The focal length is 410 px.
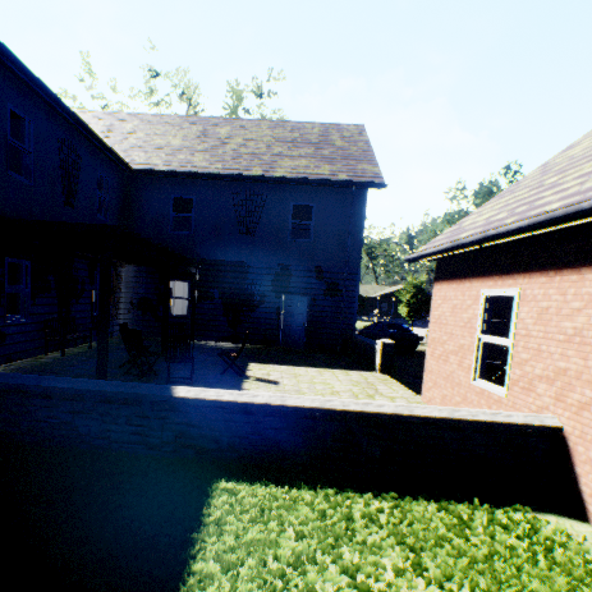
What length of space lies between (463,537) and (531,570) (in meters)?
0.56

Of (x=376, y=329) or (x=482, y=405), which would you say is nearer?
(x=482, y=405)

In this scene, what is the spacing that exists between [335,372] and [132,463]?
8.20 meters

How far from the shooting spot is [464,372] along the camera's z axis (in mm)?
7532

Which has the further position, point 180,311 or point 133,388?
point 180,311

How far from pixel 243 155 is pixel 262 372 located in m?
11.4

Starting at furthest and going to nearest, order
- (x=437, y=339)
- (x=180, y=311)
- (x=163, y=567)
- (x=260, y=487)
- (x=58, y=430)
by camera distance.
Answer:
(x=180, y=311)
(x=437, y=339)
(x=58, y=430)
(x=260, y=487)
(x=163, y=567)

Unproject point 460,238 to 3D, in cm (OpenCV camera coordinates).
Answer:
(285, -98, 772)

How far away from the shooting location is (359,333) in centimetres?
2688

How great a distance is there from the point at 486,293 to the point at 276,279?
11045mm

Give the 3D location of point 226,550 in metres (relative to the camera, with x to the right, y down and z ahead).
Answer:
(-0.56, 2.06, 3.09)

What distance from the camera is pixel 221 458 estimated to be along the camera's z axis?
4810 mm

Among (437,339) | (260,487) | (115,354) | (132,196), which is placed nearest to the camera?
(260,487)

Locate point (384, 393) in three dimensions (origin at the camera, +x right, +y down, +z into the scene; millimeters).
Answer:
(2026, 2311, 9740)

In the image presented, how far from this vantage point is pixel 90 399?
4.70 meters

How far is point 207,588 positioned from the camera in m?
2.59

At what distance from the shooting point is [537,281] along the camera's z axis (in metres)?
5.90

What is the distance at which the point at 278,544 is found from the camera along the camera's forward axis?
127 inches

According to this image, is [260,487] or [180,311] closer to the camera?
[260,487]

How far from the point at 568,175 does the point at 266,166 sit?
42.1 ft

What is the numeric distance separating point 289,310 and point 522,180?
9.71m

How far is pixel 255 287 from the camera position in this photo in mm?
17313

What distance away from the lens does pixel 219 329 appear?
1722 cm
